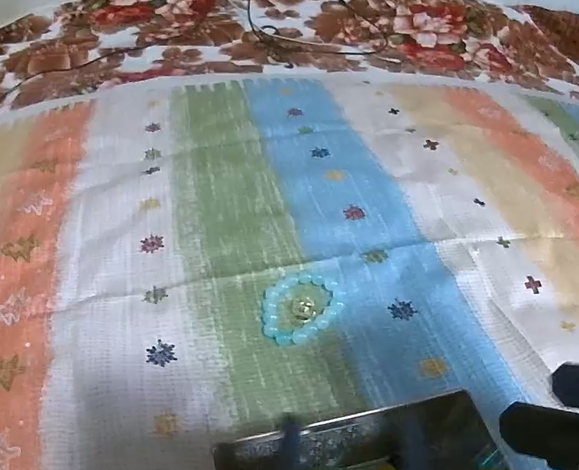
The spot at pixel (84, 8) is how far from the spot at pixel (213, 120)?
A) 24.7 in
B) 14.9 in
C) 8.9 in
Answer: A
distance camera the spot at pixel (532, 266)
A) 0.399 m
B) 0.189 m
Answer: A
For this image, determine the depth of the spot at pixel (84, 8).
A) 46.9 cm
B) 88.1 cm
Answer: B
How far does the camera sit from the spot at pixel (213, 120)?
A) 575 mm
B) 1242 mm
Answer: A
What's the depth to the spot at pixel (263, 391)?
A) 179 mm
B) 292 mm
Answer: B
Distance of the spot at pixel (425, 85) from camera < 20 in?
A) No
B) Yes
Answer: A
